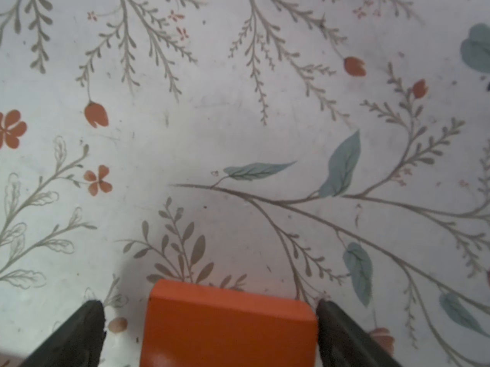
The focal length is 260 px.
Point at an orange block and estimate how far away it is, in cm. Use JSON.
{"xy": [227, 342], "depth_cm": 8.9}
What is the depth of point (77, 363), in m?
0.079
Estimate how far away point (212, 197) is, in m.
0.107
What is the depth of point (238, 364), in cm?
8.9
